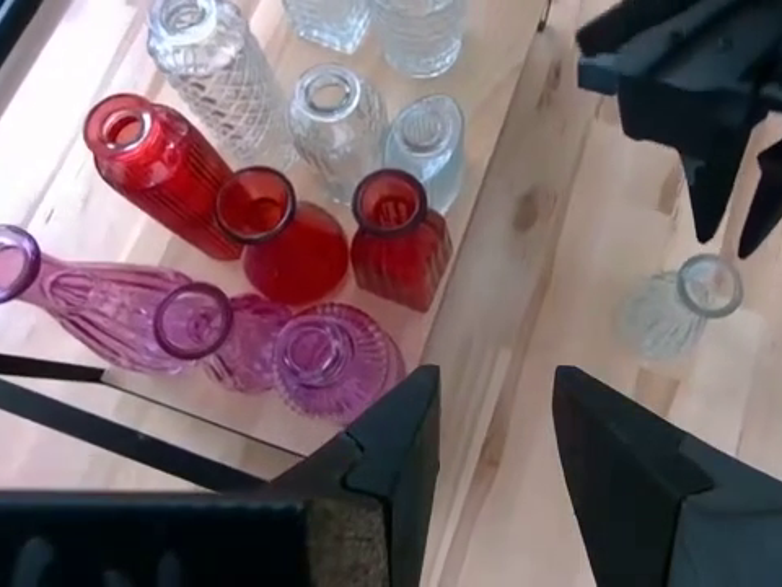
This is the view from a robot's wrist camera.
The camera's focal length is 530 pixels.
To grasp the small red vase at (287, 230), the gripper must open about 2.3 inches.
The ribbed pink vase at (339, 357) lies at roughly 9.3 inches from the camera.
